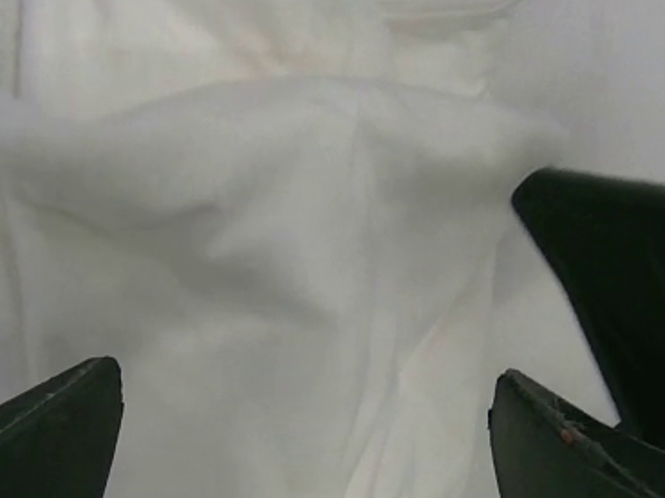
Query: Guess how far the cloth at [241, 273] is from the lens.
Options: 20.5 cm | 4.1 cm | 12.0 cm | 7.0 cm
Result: 20.5 cm
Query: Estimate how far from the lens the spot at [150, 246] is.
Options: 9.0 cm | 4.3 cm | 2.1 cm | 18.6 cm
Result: 18.6 cm
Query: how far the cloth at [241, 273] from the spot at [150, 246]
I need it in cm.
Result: 2.9 cm
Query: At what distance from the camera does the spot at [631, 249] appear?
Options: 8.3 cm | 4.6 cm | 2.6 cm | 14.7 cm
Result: 14.7 cm
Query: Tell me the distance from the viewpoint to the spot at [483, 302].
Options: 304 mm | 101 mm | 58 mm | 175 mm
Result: 304 mm
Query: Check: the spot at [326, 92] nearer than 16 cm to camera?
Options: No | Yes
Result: No
